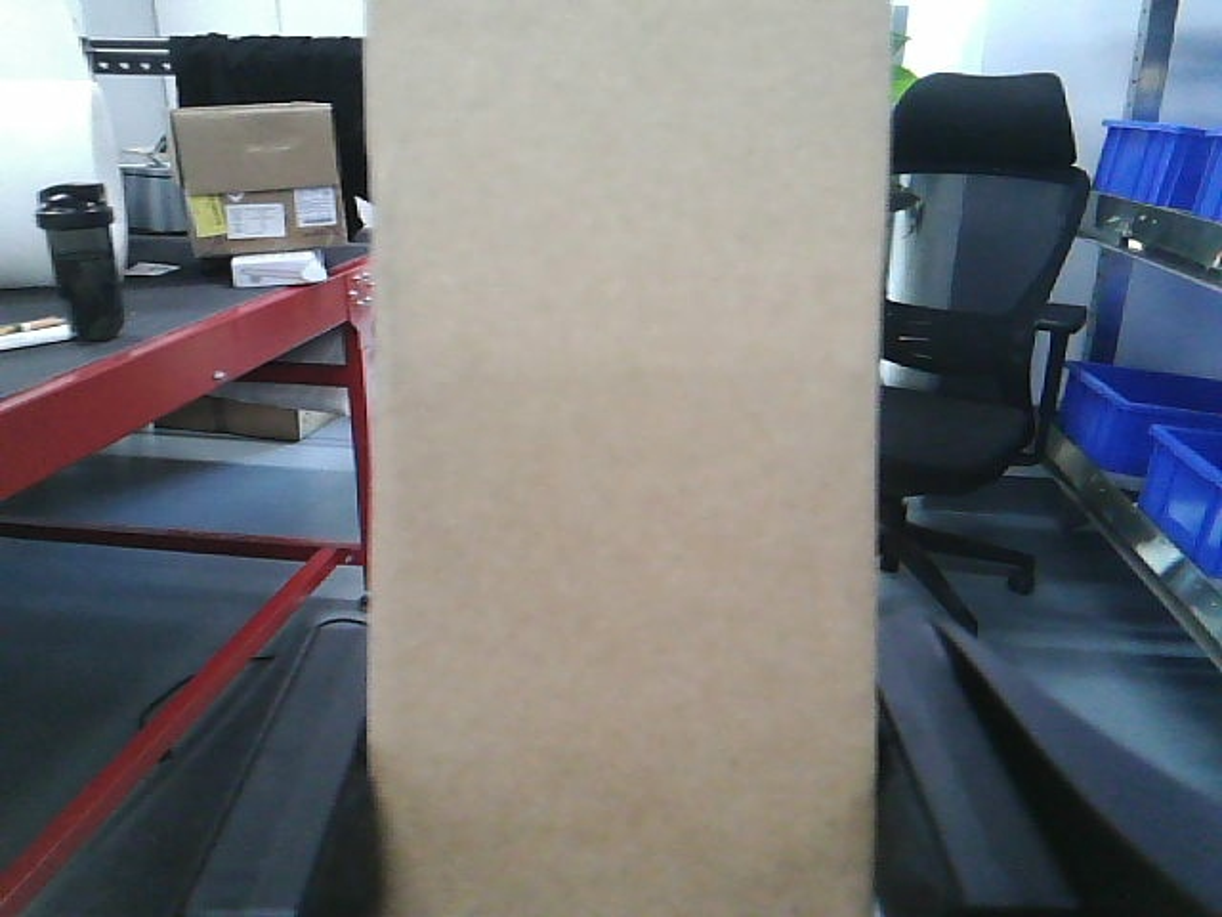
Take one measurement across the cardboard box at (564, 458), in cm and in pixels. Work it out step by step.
Physical size ~ 4.4 cm
Edges: (379, 458), (873, 458)
Size in the image = 873 - 379 = 494 px
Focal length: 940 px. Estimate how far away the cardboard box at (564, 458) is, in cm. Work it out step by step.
Distance from the camera = focal length * physical size / size in the image = 940 * 4.4 / 494 = 8.4 cm
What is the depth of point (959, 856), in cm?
7.0
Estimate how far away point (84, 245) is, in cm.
124.2
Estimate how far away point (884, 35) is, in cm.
8.4
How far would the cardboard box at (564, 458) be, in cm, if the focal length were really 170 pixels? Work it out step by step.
Distance from the camera = focal length * physical size / size in the image = 170 * 4.4 / 494 = 1.5 cm
